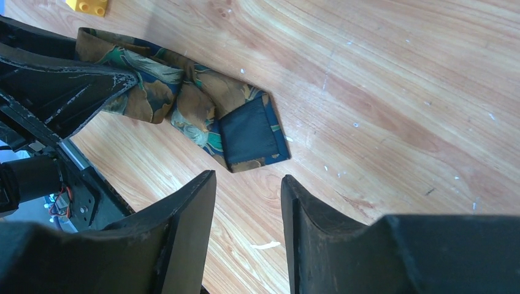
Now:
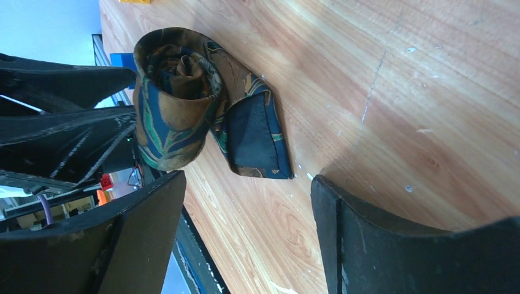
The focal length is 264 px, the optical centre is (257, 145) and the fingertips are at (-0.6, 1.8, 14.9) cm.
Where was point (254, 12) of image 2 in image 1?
[234, 24]
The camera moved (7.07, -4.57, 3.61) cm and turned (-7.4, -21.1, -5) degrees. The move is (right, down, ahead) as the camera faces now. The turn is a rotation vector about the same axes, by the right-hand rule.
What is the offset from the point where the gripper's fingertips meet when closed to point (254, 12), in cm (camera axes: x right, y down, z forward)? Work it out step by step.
Same point in image 1: (234, 24)
Lens distortion: small
Without the rotation = (234, 24) rotated by (7.4, 21.1, 5) degrees = (349, -25)
Disparity in x = 349 - 254 = 95 px
Pixels from centre = 349 - 257 = 92 px
Depth = (focal length · move right - pixels from centre · move ahead) / disparity = (264 · 7.07 - 92 · 3.61) / 95 = (1866.48 - 332.12) / 95 = 1534.36 / 95 = 16.2 cm
Right of the camera = (x - centre x) · depth / focal length = (254 - 257) · 16.2 / 264 = -0.2 cm
Down from the camera = (y - centre y) · depth / focal length = (12 - 145) · 16.2 / 264 = -8.2 cm
From the fingertips = (right, down, depth) - fingertips = (-0.2, -8.2, 16.2) - (-0.6, 1.8, 14.9) = (0.4, -10.0, 1.3) cm
Between the fingers? no
